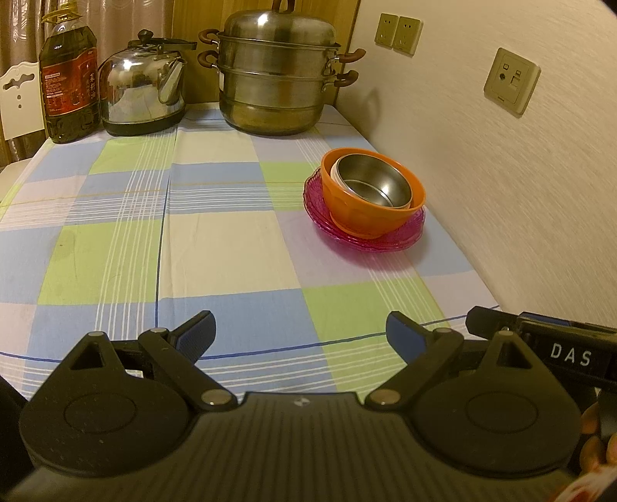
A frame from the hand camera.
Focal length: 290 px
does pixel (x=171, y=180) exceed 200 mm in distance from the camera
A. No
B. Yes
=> B
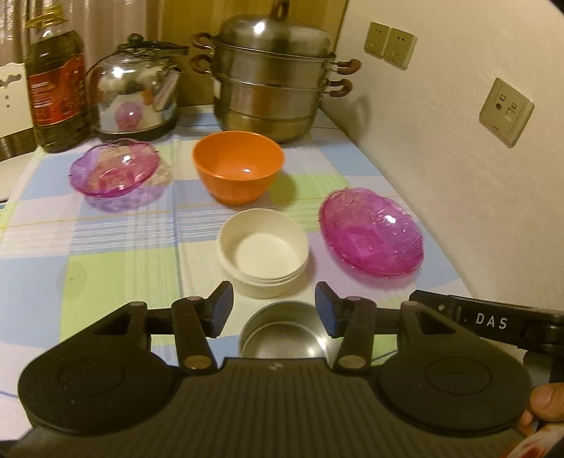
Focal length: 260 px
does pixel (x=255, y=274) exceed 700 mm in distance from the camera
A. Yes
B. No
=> B
